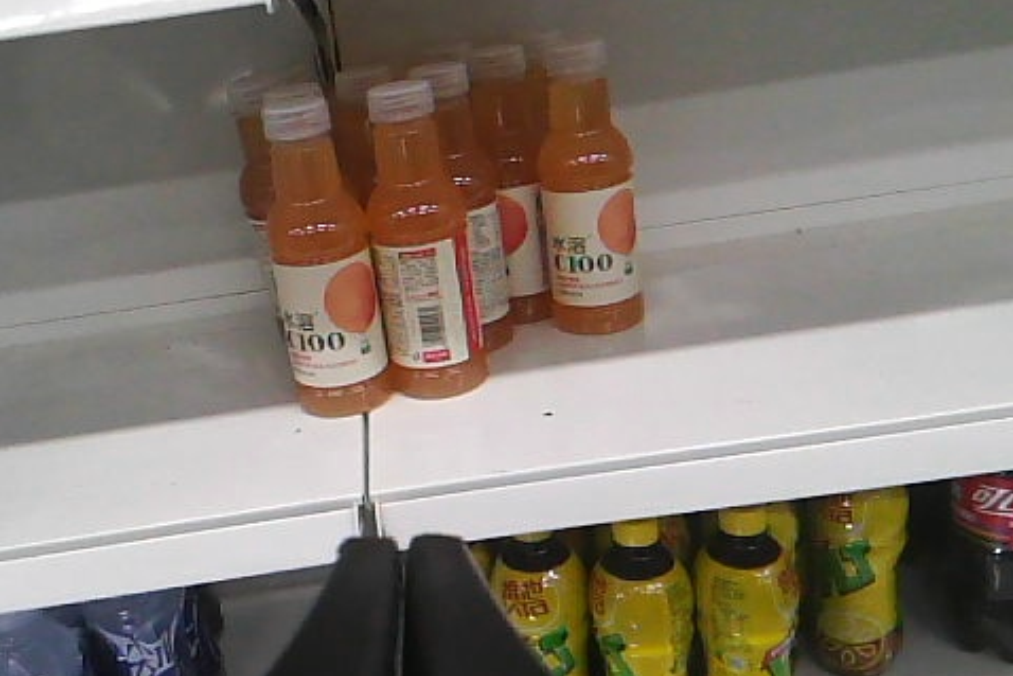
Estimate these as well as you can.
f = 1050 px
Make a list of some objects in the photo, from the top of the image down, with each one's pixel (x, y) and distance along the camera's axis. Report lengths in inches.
- orange juice bottle: [501, 96]; 28.3 in
- orange juice bottle: [350, 121]; 25.9 in
- orange juice bottle: [585, 159]; 27.4 in
- orange juice bottle: [473, 172]; 26.8 in
- orange juice bottle: [416, 212]; 25.0 in
- orange juice bottle: [318, 238]; 24.8 in

